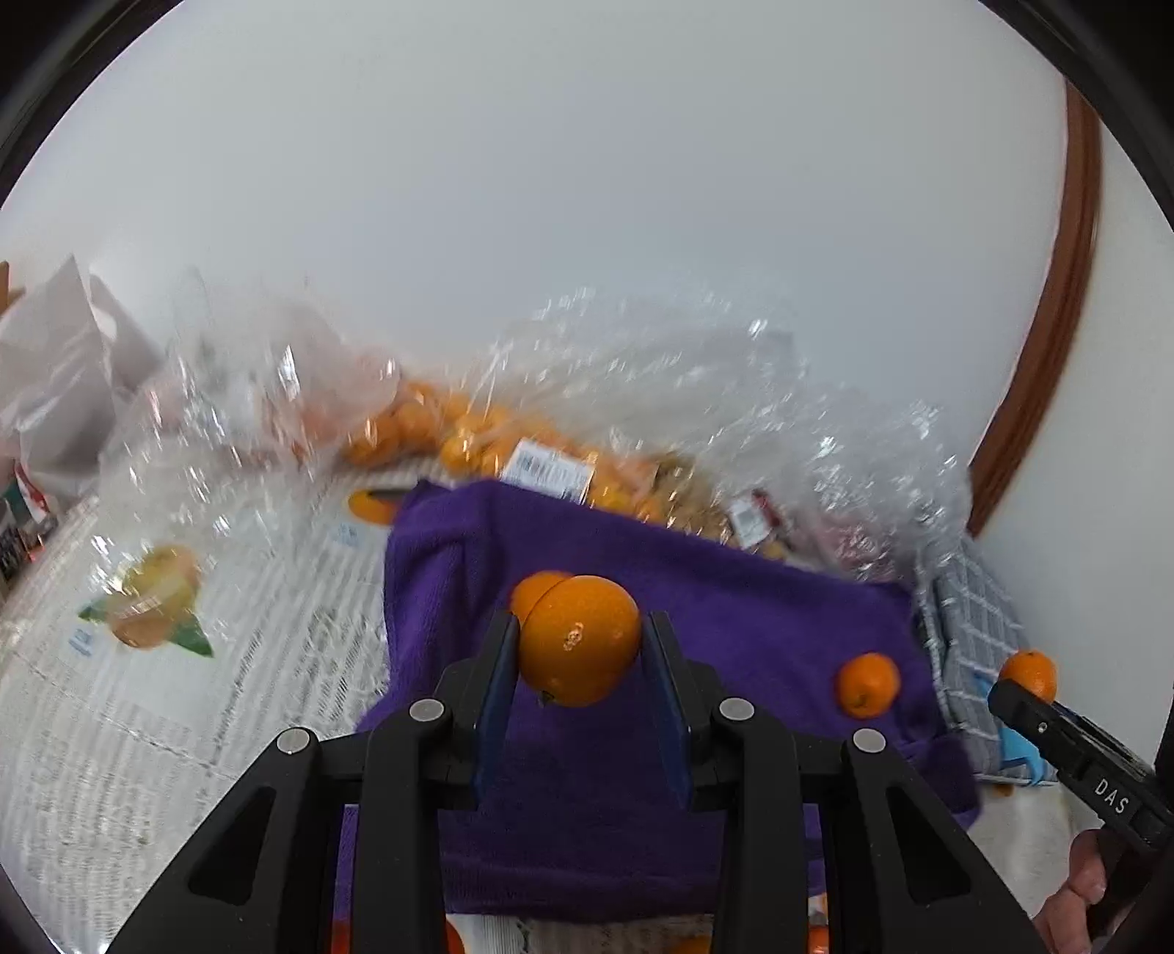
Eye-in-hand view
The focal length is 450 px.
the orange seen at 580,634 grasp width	1 inch
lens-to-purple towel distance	6 inches
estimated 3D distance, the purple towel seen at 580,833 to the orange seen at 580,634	4 inches
